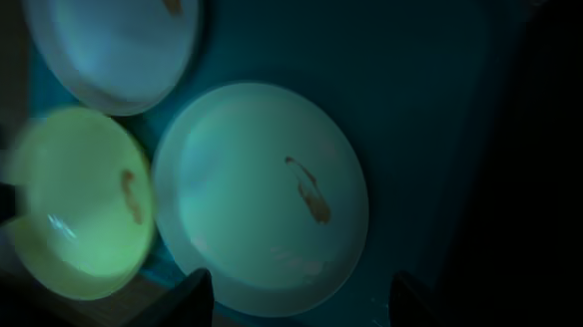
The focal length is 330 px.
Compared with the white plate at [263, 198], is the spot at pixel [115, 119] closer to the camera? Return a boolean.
false

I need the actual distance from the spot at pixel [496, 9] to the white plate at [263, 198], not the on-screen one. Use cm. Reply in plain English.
Between the spot at pixel [496, 9] and the white plate at [263, 198], the distance is 22.4 cm.

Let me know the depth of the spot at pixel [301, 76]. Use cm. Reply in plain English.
From the lens, the spot at pixel [301, 76] is about 27.0 cm away.

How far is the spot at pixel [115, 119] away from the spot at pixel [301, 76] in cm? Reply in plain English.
As the crow flies, the spot at pixel [115, 119] to the spot at pixel [301, 76] is 21.2 cm.

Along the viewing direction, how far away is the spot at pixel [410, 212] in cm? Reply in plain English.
The distance between the camera and the spot at pixel [410, 212] comes out to 24.6 cm.

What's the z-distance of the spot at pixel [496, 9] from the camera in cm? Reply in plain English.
In camera coordinates, the spot at pixel [496, 9] has a depth of 20.9 cm.

